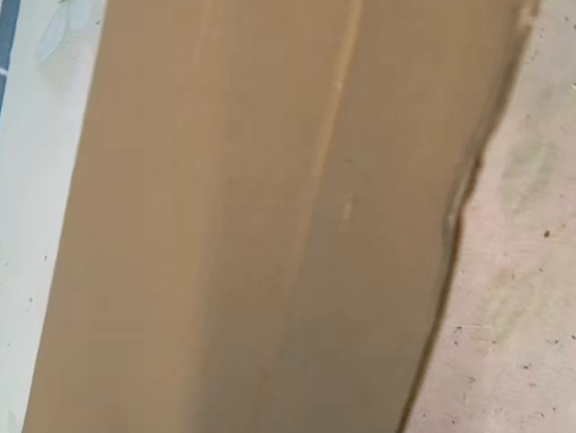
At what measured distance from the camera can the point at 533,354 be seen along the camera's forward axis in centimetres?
25.4

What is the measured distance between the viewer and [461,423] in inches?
10.31

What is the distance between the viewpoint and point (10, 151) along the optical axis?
539mm

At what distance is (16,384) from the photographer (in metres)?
0.451

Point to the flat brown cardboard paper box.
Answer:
(281, 220)

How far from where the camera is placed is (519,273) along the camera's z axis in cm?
26.5

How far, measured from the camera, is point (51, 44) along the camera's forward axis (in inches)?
21.28
